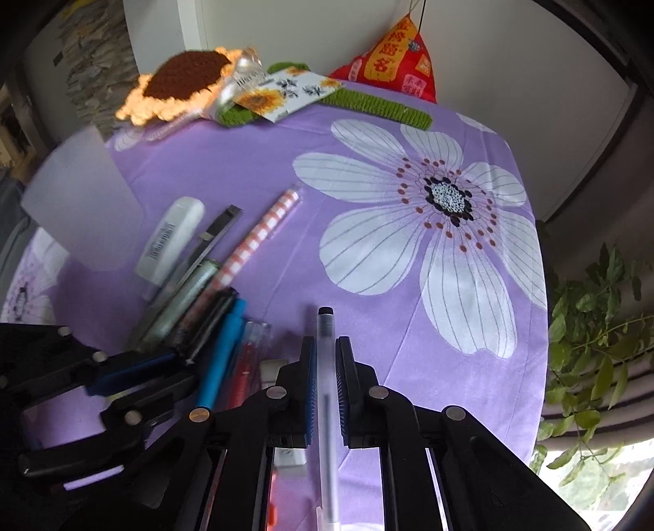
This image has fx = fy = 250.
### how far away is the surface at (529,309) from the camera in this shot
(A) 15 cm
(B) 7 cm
A

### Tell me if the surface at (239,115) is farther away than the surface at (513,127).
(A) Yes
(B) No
B

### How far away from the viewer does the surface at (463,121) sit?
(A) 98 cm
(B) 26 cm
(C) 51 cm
B

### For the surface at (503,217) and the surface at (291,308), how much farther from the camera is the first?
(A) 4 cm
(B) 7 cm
A

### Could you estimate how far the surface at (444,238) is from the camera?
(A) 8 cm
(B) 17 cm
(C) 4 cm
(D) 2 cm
B

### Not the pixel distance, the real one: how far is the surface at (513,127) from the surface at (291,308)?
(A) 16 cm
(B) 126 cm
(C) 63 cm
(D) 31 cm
C

